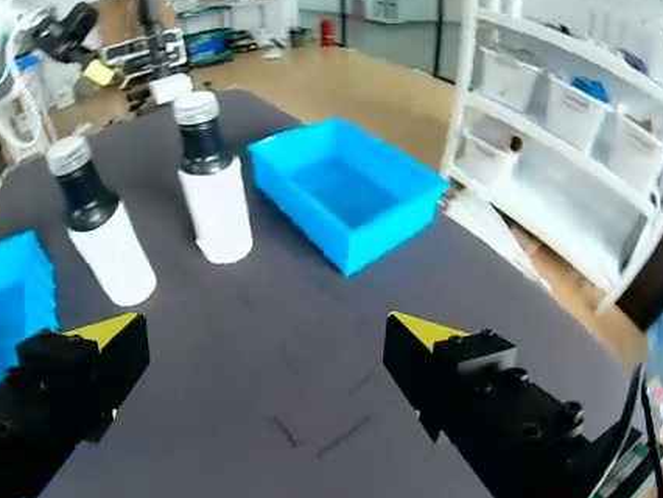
please estimate depth for the spot at pixel column 168, row 209
Report lengths in meters. Roughly is fine. Number only.
=> 0.4
please estimate depth for the spot at pixel column 299, row 213
Report lengths in meters. Roughly is fine. Number only.
=> 0.4
please estimate depth for the spot at pixel column 92, row 61
Report lengths in meters. Roughly is fine. Number only.
=> 0.3
please estimate depth for the spot at pixel column 542, row 217
Report lengths in meters. Roughly is fine. Number only.
=> 1.4
please estimate depth for the spot at pixel column 123, row 41
Report lengths in meters. Roughly is fine. Number only.
=> 2.5
please estimate depth for the spot at pixel column 438, row 36
Report lengths in meters. Roughly is fine. Number only.
=> 2.8
what depth is the spot at pixel column 357, row 33 at
Report lengths in meters. Roughly is fine. Number only.
=> 3.6
